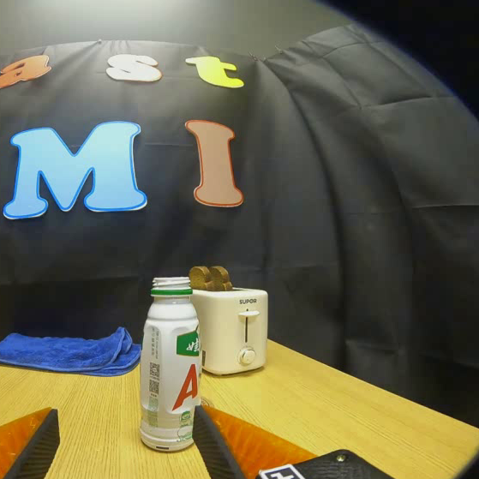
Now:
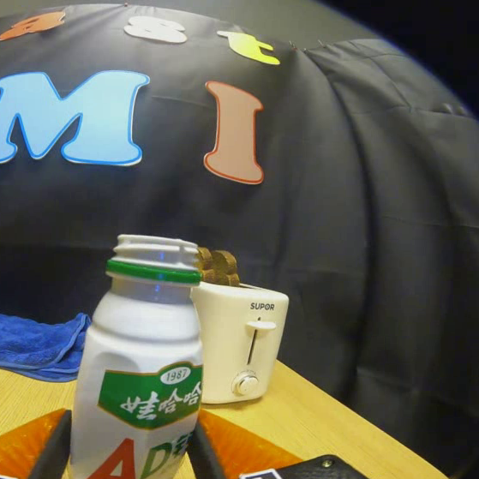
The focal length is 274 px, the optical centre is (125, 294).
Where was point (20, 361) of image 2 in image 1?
[86, 365]
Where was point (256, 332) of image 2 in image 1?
[247, 319]
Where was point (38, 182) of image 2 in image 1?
[69, 229]
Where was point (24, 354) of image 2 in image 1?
[88, 360]
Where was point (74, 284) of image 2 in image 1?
[108, 306]
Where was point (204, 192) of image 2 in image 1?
[198, 220]
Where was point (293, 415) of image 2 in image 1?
[290, 376]
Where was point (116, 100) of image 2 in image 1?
[119, 152]
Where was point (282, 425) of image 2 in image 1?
[281, 383]
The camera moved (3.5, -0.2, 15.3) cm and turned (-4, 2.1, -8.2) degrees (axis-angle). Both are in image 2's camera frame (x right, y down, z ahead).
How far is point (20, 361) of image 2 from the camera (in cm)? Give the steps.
In image 1: (86, 365)
Lens distortion: too large to triangulate
Depth by eye ≈ 34.6 cm
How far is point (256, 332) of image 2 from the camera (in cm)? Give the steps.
In image 1: (247, 319)
Lens distortion: too large to triangulate
Depth by eye ≈ 28.3 cm
